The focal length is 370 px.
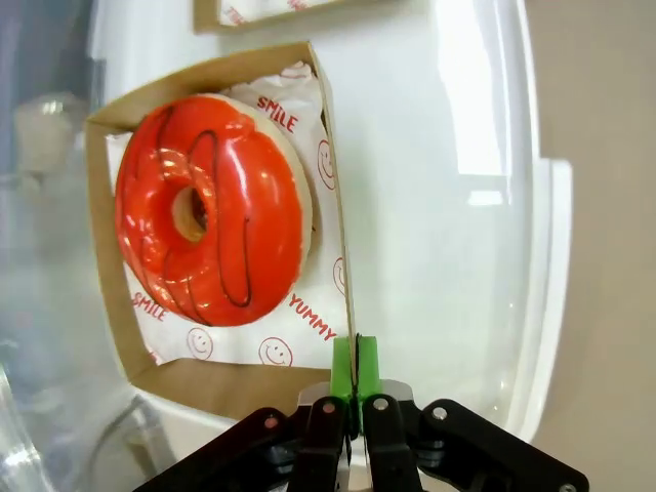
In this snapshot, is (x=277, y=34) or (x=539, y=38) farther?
(x=277, y=34)

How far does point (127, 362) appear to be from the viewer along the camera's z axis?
166 millimetres

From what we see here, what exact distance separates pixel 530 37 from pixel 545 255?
0.381ft

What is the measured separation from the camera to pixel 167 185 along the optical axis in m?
0.127

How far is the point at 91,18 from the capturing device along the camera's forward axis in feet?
0.671

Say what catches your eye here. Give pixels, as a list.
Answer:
- glossy red-glazed ring donut (210, 210)
- shallow brown cardboard holder (338, 246)

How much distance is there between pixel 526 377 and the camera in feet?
0.548

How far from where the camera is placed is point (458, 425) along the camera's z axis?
8.7 centimetres

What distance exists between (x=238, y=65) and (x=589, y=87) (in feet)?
0.575

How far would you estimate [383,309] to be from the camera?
20.3cm

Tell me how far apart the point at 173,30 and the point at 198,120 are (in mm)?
165

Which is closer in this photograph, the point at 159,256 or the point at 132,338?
the point at 159,256

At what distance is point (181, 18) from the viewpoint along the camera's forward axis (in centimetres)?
21.2

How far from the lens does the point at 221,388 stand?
0.529 feet

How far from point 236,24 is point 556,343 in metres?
0.249

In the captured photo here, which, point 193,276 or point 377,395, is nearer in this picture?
point 377,395

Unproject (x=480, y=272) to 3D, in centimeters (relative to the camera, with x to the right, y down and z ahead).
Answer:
(8.0, 1.1, 18.3)

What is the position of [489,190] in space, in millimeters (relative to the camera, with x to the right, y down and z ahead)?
(81, -31, 174)
